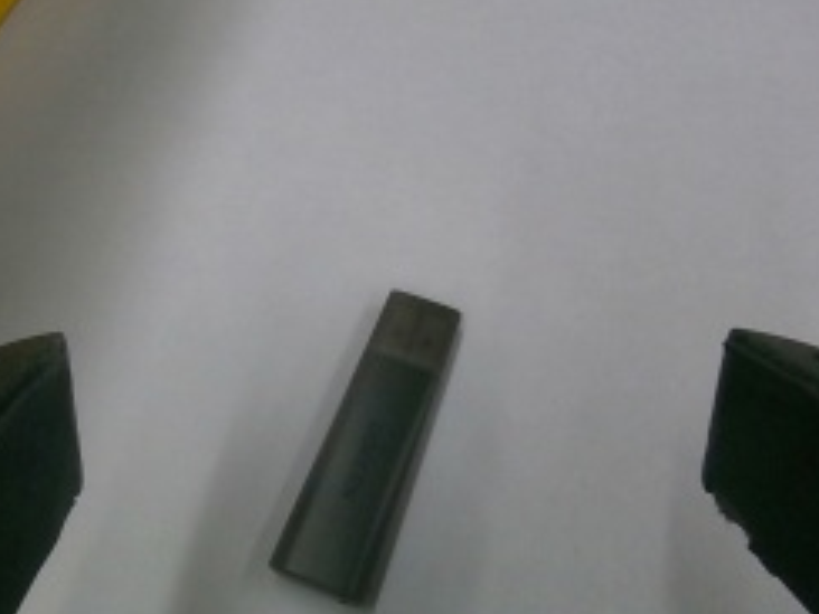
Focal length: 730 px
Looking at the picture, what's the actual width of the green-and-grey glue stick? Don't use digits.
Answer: no green-and-grey glue stick in view
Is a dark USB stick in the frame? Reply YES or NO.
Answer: YES
